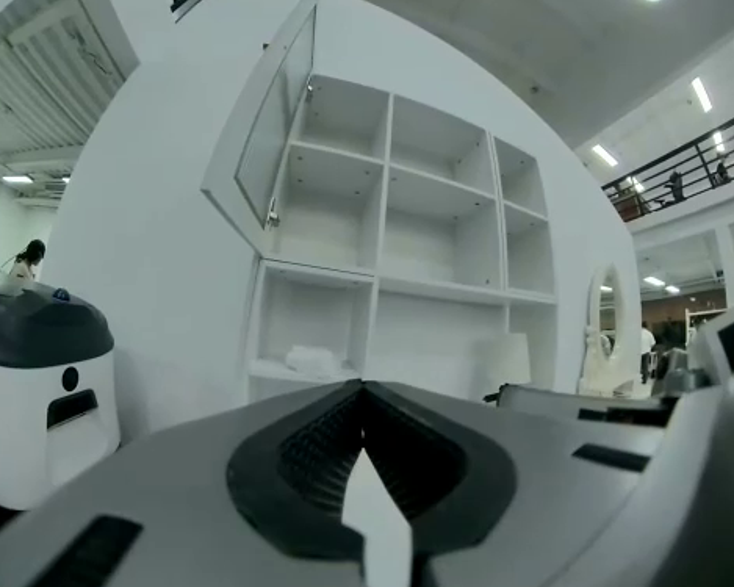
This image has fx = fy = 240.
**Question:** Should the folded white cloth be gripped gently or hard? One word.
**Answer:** Gently

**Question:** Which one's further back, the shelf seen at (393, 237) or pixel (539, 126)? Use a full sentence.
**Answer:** Between the shelf seen at (393, 237) and pixel (539, 126), the object deeper in the scene is pixel (539, 126).

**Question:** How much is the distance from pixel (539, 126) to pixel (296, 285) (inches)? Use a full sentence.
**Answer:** The straight-line distance between pixel (539, 126) and pixel (296, 285) is 78.9 inches.

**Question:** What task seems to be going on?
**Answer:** A robot seems to be working at a white shelving unit with an open cabinet door.

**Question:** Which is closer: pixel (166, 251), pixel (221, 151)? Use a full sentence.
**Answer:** Comparing how far pixel (166, 251) and pixel (221, 151) are from the camera, the nearer is pixel (221, 151).

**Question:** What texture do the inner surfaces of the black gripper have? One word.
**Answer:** Ridged

